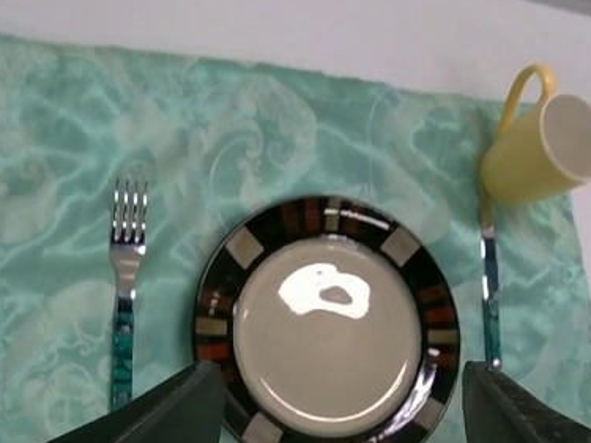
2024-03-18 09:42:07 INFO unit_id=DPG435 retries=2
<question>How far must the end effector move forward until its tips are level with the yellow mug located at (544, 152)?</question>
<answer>About 33.6 cm</answer>
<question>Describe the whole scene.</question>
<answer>A place setting is laid out on a green, swirl-patterned cloth over a white surface. A plate with a dark patterned rim sits in the middle, with a fork to its left, and a knife and a yellow mug to its right. Two dark gripper fingers reach in from the bottom edge.</answer>
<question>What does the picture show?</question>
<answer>A robot gripper's view of a plate, fork, knife and yellow mug on a green patterned cloth.</answer>
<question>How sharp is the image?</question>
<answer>Slightly soft and grainy</answer>
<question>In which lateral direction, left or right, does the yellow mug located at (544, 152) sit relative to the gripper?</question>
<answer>Right</answer>
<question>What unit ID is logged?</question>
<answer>DPG435</answer>
